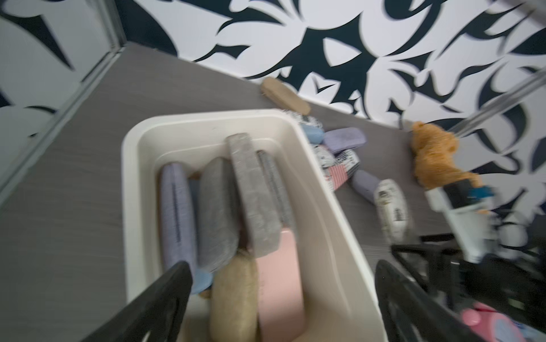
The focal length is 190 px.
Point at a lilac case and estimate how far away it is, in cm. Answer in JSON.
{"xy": [347, 138], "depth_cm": 55.2}
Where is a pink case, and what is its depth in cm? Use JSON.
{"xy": [281, 312], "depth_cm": 27.0}
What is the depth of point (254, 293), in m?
0.236
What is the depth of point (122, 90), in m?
0.432
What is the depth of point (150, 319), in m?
0.069
